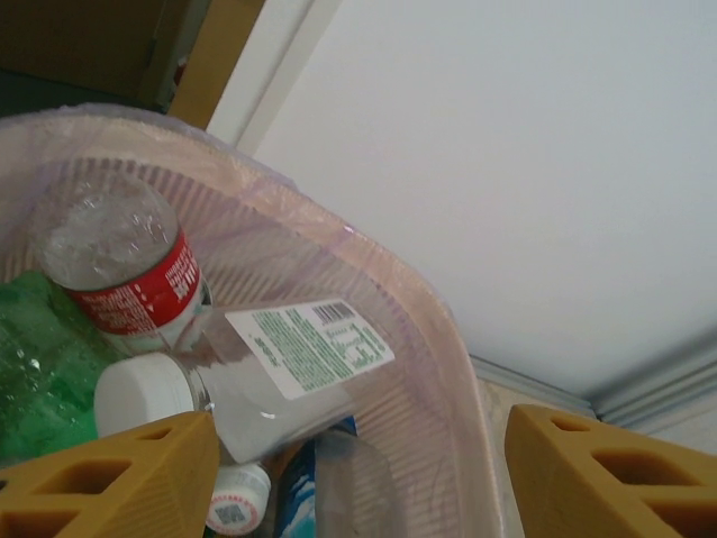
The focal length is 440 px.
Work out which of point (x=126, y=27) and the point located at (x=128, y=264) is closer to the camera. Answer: The point located at (x=128, y=264).
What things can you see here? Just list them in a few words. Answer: Plastic bottles, a lined bin, gripper fingers, a white wall or panel
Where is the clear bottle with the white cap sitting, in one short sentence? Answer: It is inside the bin, next to the green bottle.
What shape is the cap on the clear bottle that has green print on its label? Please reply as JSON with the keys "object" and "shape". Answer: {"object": "cap", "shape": "short cylinder"}
